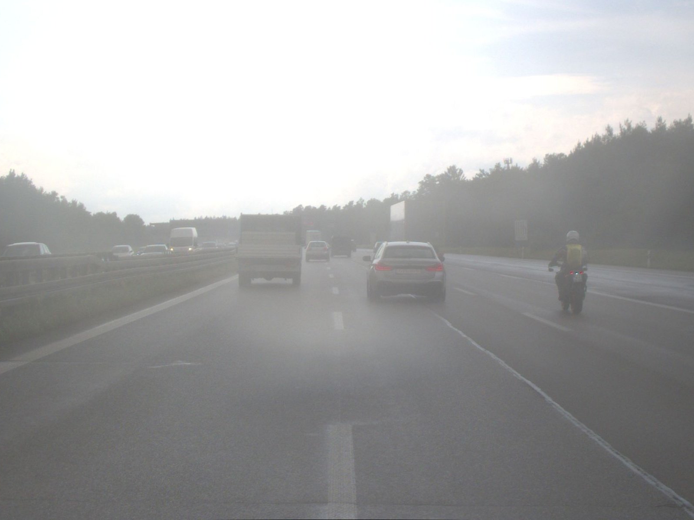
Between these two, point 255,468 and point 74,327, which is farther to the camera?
point 74,327

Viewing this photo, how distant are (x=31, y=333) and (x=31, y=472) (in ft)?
42.2

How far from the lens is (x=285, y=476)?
9527mm

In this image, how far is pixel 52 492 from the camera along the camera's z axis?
9.16m

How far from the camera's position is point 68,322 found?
2511 cm

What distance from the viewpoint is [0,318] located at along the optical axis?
2452cm

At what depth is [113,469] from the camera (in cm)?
996

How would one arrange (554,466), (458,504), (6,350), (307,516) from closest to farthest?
(307,516)
(458,504)
(554,466)
(6,350)

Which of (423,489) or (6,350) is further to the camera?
(6,350)

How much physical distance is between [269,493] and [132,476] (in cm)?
99

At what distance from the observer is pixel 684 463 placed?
1044cm

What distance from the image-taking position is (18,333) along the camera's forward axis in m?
21.5

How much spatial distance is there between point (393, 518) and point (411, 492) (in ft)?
2.58

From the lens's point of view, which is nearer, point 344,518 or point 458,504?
point 344,518

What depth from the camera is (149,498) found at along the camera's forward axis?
8.70m

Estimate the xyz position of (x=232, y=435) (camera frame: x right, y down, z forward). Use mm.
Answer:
(-917, 1395, 11861)

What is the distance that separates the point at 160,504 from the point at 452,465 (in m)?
2.44

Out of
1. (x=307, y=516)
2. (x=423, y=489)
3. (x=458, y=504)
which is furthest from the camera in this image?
(x=423, y=489)

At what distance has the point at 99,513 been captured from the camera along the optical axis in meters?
8.50

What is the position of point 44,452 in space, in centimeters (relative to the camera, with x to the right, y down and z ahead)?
(-220, 139, 1078)

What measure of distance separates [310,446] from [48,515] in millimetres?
3286

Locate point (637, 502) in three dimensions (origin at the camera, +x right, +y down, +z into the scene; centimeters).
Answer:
(173, 144, 889)

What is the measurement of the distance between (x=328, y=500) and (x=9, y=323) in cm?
1555
